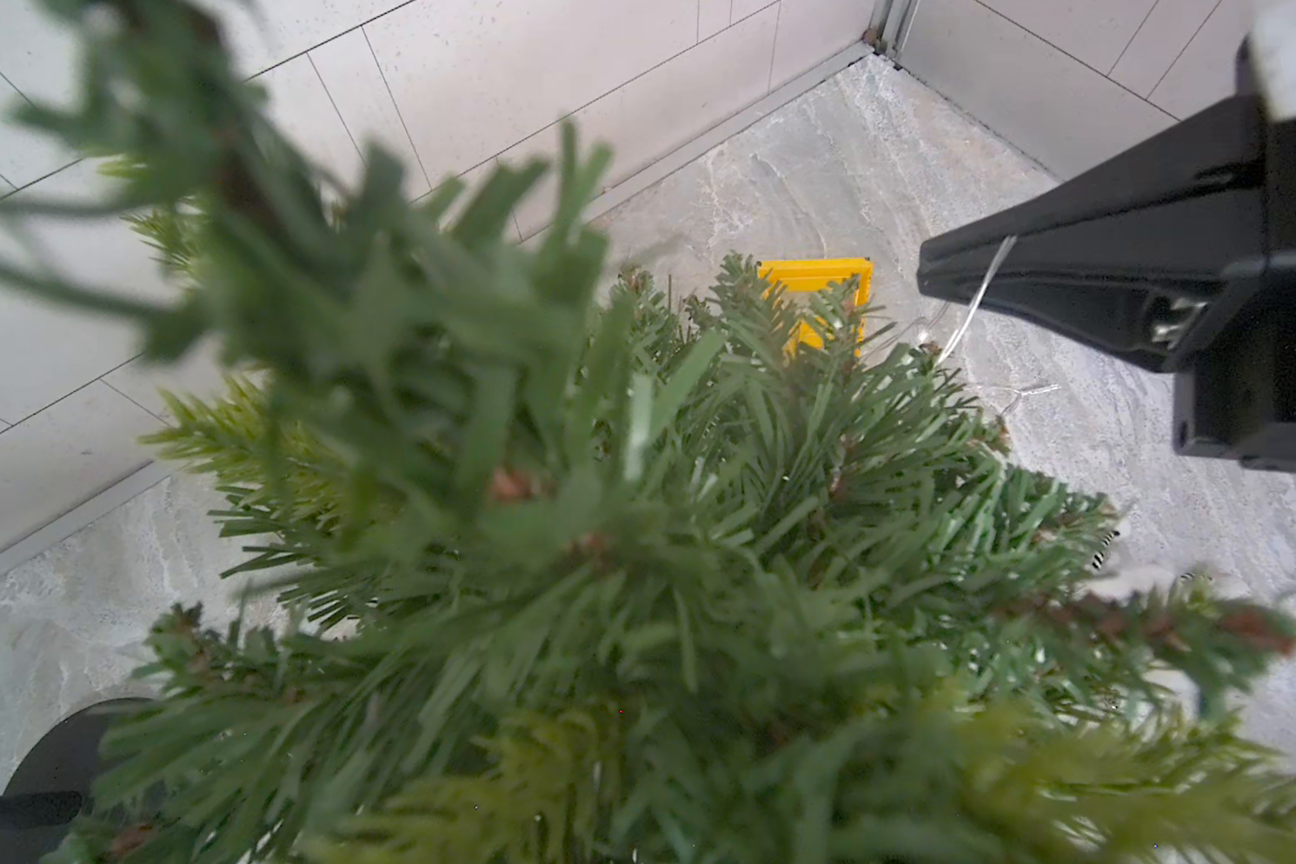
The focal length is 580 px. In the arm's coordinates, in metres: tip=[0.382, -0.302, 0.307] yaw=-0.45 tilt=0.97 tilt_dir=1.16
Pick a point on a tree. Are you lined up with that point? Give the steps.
Tree: pixel (796, 753)
Where the gripper would land if lowered straight down: (658, 760)
Gap right in the picture: about 0.021 m
Gap up in the picture: about 0.000 m
Picture right, in the arm's axes = (cos(yaw), sin(yaw)) = (cos(-0.45), sin(-0.45)) = (0.900, -0.435)
Picture up, in the arm's axes = (-sin(yaw), cos(yaw)) = (0.435, 0.900)
Move = gap right * picture right + gap up * picture up = 0.021 * (0.900, -0.435) + 0.000 * (0.435, 0.900) = (0.019, -0.009) m
Goal = tip + move = (0.382, -0.302) + (0.019, -0.009) = (0.401, -0.311) m
Distance to move = sqrt(0.019^2 + (-0.009)^2) = 0.021 m
Lined up (within 0.02 m)? 0.021 >= 0.02, so no
